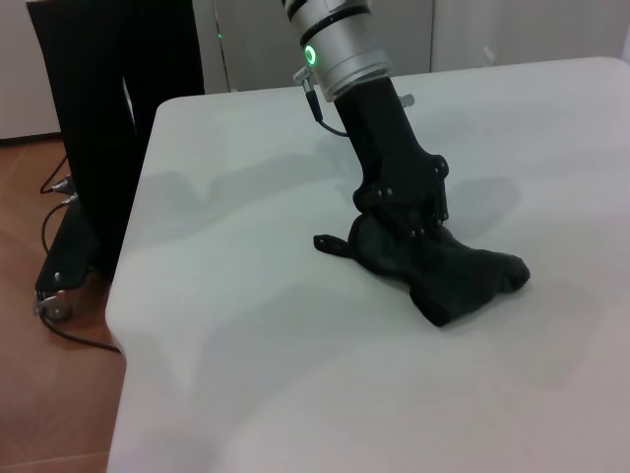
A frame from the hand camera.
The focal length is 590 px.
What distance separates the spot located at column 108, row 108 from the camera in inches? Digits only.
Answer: 48.5
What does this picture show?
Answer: A robot arm with a black gripper is holding a dark piece of cloth on a white table, with a reddish-brown floor visible to the left.
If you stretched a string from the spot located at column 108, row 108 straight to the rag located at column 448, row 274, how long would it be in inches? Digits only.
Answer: 39.6
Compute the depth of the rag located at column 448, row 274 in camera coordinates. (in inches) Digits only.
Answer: 16.8
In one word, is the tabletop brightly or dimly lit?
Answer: Brightly
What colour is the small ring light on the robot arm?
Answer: Green
